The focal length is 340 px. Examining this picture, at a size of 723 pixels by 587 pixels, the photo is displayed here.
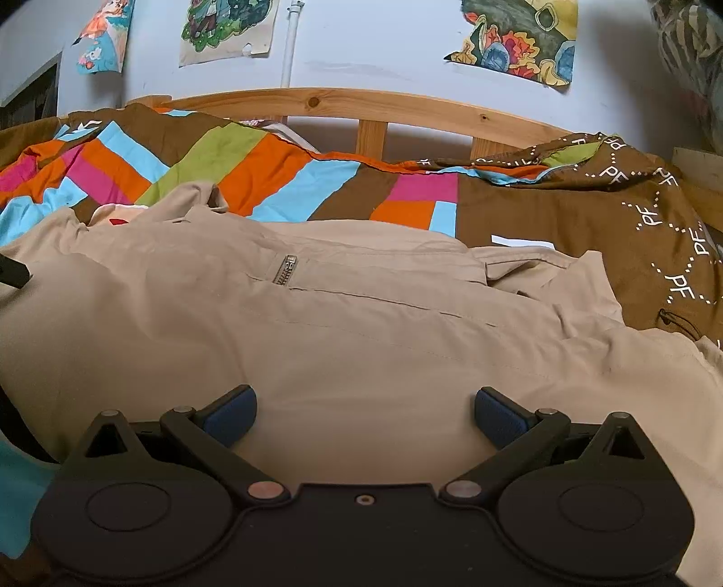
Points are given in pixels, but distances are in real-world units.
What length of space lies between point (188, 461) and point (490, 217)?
37.0 centimetres

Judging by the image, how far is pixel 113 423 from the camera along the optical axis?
6.8 centimetres

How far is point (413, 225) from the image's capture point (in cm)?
33.3

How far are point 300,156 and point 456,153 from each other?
0.835ft

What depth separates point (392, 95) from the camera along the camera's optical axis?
467 mm

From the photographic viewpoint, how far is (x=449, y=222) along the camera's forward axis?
1.114 feet

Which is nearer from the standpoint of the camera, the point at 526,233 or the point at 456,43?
the point at 526,233

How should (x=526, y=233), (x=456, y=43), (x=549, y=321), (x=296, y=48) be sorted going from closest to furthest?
(x=549, y=321), (x=526, y=233), (x=456, y=43), (x=296, y=48)

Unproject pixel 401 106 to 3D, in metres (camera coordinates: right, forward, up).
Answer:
(0.057, 0.473, 0.334)

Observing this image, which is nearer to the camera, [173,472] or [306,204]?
[173,472]

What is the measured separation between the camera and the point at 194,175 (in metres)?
0.41

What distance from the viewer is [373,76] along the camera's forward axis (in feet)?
1.69

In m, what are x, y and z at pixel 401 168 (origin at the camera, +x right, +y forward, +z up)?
(0.057, 0.508, 0.232)

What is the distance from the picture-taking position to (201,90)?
577 millimetres

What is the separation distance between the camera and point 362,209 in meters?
0.38

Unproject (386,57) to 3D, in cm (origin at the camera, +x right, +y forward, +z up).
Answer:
(3.6, 49.0, 46.8)

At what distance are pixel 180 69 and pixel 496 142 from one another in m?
0.72

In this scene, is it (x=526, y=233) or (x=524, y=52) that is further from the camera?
(x=524, y=52)

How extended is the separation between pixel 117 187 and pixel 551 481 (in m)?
0.50

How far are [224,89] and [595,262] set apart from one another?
2.461 feet

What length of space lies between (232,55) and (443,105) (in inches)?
18.58

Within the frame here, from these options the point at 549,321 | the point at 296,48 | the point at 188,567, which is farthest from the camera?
the point at 296,48

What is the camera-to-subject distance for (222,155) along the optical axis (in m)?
0.43
